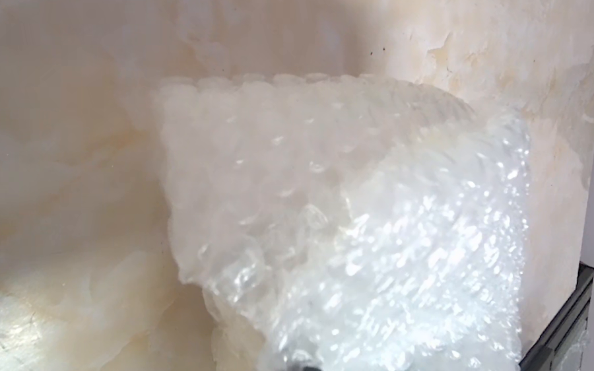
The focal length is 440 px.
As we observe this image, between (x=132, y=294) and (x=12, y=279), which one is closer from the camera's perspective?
(x=12, y=279)

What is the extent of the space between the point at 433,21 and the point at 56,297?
20.9 centimetres

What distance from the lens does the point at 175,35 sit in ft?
0.41

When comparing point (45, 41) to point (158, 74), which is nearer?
point (45, 41)

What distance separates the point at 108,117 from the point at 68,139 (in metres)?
0.01

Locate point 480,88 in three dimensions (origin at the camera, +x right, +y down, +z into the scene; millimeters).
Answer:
(118, -60, 290)

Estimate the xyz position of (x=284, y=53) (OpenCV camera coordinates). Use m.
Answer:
(-0.005, -0.045, 0.158)

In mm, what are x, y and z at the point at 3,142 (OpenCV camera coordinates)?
(-68, -9, 99)

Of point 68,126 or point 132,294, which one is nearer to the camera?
point 68,126

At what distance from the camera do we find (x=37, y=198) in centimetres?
10.7

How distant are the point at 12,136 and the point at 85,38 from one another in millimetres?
29

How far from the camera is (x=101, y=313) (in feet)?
0.41

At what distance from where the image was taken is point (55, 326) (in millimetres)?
117

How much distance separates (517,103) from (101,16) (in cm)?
32.1

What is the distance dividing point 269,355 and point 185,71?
81 mm

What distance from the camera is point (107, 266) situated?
0.406ft

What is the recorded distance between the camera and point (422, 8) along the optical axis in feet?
0.73

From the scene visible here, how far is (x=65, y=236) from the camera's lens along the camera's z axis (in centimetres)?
11.4

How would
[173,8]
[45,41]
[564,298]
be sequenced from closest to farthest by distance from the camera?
[45,41]
[173,8]
[564,298]

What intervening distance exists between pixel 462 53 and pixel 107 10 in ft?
0.71

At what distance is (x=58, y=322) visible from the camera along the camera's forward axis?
117 mm

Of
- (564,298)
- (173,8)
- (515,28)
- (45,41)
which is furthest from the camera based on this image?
(564,298)

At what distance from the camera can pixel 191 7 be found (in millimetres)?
128
